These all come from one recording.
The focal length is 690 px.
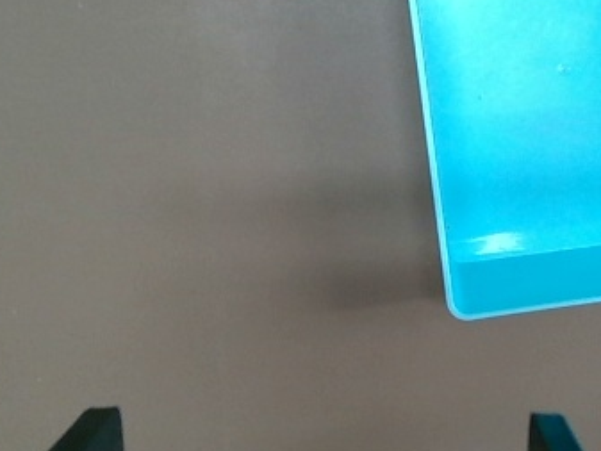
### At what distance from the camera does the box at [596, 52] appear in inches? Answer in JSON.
{"estimate_in": 20.4}

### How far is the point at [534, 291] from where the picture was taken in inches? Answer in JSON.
{"estimate_in": 20.0}

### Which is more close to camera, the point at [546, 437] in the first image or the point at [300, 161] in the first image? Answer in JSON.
{"estimate": "point at [546, 437] in the first image"}

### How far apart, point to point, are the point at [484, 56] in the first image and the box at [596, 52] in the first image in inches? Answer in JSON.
{"estimate_in": 3.5}

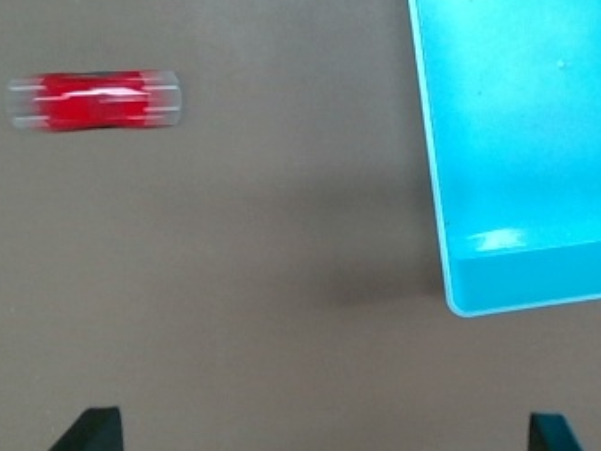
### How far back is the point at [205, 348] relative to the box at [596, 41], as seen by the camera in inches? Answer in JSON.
{"estimate_in": 3.9}

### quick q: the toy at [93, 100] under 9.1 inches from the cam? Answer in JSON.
{"estimate": false}

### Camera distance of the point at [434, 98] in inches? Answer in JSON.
{"estimate_in": 21.3}

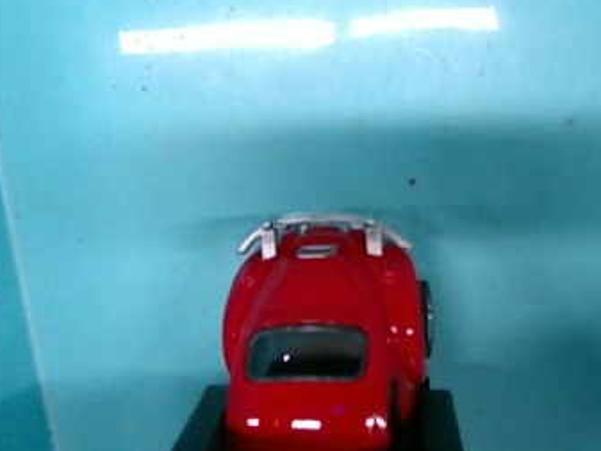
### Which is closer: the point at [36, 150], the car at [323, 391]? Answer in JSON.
{"estimate": "car at [323, 391]"}

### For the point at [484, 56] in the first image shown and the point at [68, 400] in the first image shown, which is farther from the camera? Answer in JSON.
{"estimate": "point at [68, 400] in the first image shown"}

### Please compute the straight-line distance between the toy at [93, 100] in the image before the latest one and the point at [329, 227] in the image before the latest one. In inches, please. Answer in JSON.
{"estimate_in": 8.5}

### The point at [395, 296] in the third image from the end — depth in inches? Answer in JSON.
{"estimate_in": 23.0}

